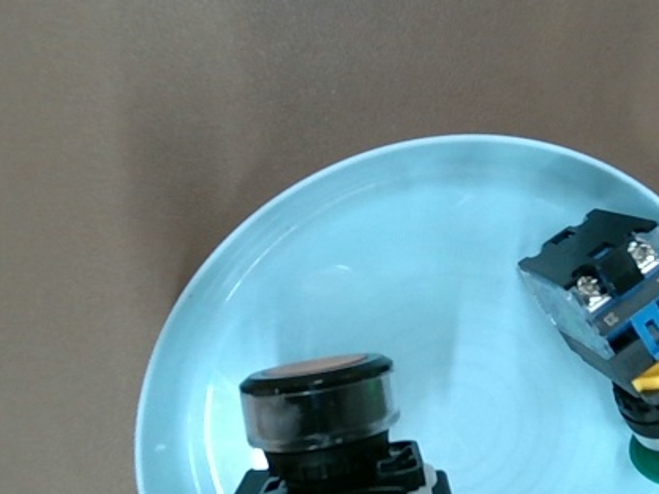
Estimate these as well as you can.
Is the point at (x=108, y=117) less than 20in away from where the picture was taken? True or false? true
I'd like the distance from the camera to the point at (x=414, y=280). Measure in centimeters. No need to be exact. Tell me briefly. The estimated depth of the point at (x=414, y=280) from the camera is 18cm.
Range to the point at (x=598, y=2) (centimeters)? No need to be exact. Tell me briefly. The point at (x=598, y=2) is at a depth of 17cm.
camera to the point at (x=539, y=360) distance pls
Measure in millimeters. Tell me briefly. The estimated depth of the point at (x=539, y=360) from the camera is 188mm.
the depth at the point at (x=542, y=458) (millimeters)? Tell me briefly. The estimated depth of the point at (x=542, y=458) from the camera is 194mm.
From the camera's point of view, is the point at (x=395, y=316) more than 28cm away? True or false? false
